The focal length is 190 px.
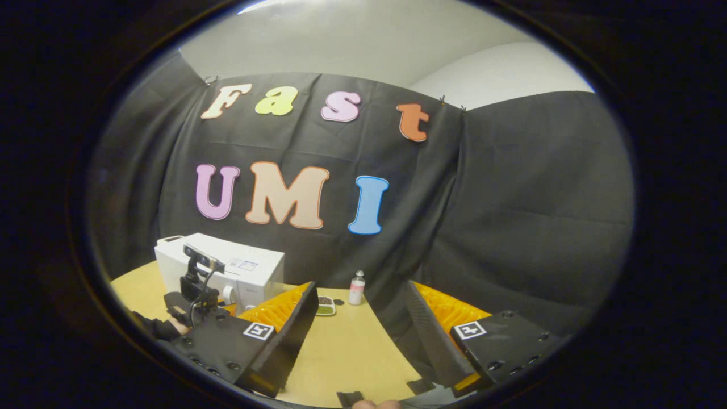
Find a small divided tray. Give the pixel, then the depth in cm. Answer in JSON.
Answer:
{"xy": [325, 305], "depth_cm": 67.8}

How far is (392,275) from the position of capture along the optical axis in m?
0.936

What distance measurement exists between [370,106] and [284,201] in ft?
2.317

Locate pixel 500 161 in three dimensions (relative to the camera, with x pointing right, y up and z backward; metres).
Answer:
(0.592, 0.230, -0.602)

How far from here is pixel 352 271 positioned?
88.2 cm

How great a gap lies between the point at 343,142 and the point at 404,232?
58.6 cm

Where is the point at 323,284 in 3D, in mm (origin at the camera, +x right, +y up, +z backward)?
(-212, -454, -860)

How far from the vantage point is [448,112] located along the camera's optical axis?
85.2cm

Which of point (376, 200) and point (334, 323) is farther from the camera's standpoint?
point (376, 200)

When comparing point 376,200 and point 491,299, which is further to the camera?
point 376,200

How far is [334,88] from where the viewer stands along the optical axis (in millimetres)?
801

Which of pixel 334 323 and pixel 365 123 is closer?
pixel 334 323

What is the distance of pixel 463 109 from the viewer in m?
0.843

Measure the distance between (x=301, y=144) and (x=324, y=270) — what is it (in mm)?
711

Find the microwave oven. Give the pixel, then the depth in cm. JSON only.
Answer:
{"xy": [250, 267], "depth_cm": 45.4}

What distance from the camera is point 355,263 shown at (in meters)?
0.885

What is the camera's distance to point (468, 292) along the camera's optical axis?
635 mm

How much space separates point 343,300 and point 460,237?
65.4 centimetres

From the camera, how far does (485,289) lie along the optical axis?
561 millimetres
